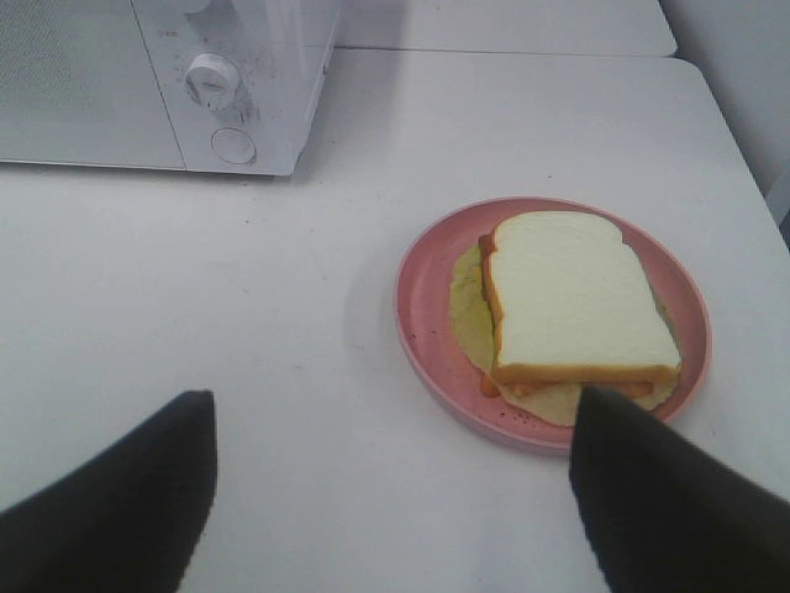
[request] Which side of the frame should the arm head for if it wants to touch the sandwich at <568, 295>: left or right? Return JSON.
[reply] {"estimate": "right"}
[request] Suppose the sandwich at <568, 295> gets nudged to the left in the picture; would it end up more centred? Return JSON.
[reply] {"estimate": "yes"}
